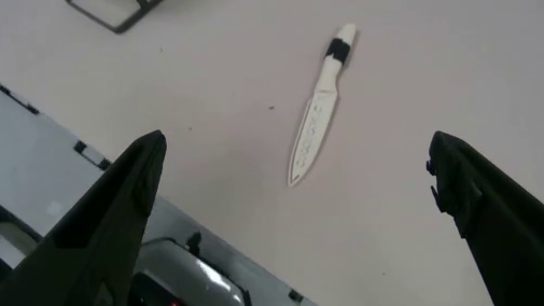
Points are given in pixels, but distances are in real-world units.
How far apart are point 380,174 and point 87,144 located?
0.918 feet

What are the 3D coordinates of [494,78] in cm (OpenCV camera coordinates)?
(20.5, -6.9, 31.8)

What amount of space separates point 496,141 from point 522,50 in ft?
0.313

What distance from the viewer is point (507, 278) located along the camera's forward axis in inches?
3.16

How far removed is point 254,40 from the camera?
35.6 cm

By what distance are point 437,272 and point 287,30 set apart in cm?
25.9

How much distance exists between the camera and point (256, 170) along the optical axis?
32.1 centimetres

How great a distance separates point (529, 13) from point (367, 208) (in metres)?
0.250

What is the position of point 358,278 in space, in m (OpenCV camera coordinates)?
(0.069, 0.101, 0.283)

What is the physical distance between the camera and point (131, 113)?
351mm

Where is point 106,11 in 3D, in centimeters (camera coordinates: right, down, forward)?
(-18.7, -16.0, 39.5)

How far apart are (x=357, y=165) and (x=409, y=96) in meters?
0.083

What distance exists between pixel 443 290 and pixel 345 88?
190mm

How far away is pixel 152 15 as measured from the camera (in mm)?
384

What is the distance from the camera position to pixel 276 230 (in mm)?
305

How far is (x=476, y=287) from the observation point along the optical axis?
26.5cm

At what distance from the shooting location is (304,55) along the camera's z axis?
0.345 metres

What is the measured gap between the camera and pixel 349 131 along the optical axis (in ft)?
1.046
